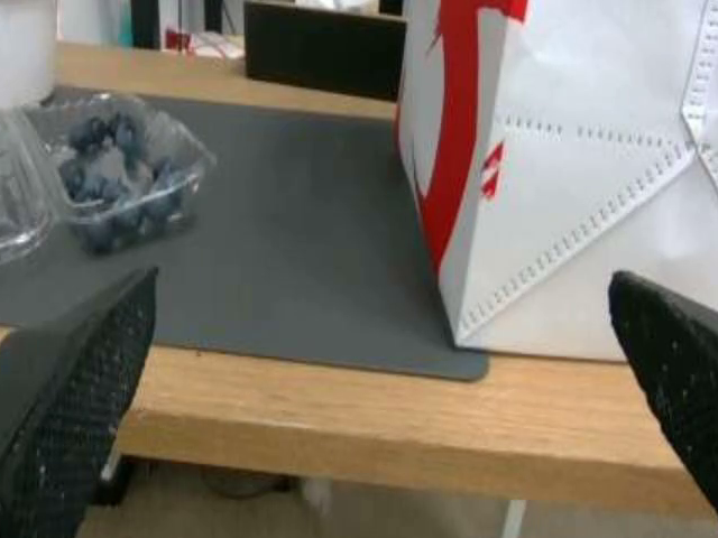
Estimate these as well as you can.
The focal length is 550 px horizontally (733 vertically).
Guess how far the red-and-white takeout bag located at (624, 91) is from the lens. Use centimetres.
23.4 cm
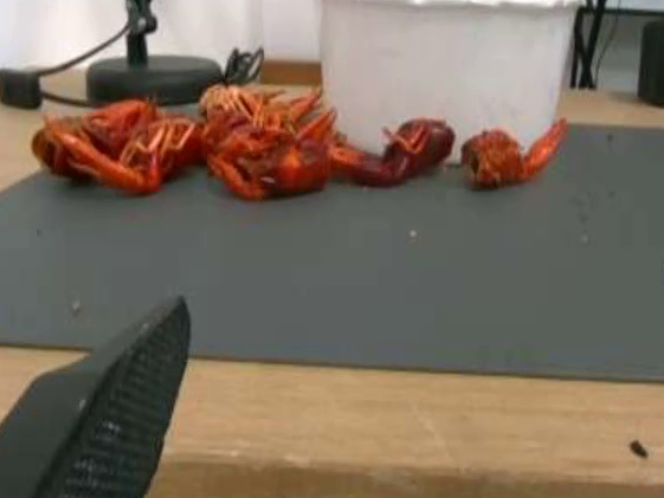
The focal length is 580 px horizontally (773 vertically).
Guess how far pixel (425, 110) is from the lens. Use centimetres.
38.9 cm
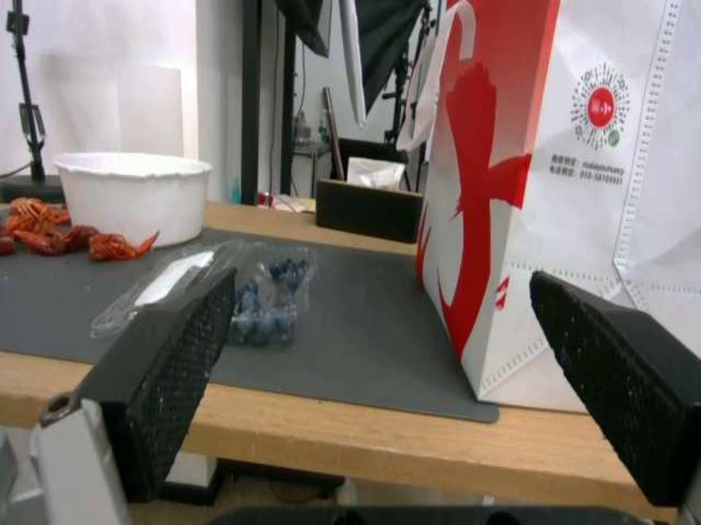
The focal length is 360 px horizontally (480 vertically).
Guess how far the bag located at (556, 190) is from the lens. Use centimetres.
24.9 cm
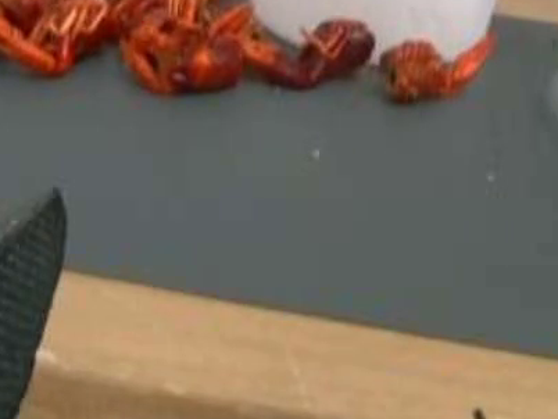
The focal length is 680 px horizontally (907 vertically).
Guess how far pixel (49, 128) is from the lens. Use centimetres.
34.7 cm
